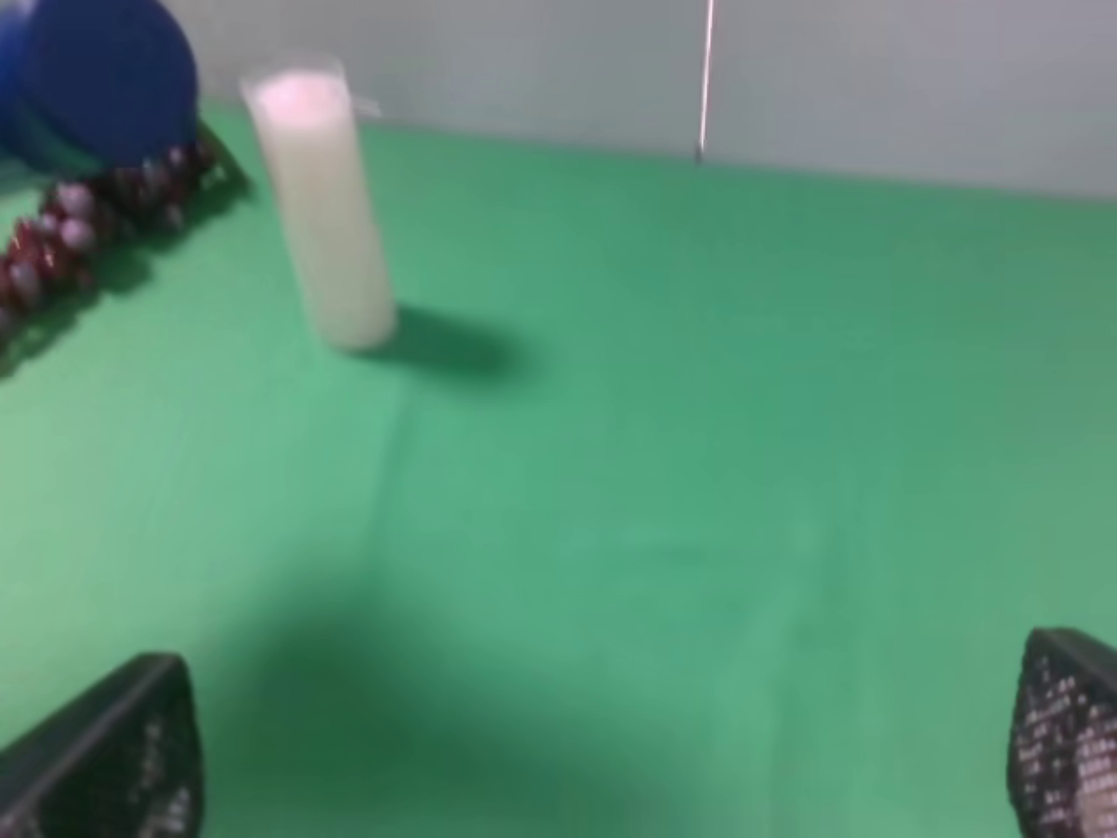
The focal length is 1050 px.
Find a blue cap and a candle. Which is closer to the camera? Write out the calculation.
Blue cap: pixel (96, 79), depth ≈ 28.3 cm
Candle: pixel (323, 208), depth ≈ 54.7 cm
Comparison: 28.3 < 54.7
Answer: blue cap
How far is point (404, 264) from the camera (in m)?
0.669
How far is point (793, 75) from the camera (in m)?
0.680
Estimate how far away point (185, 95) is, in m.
0.305
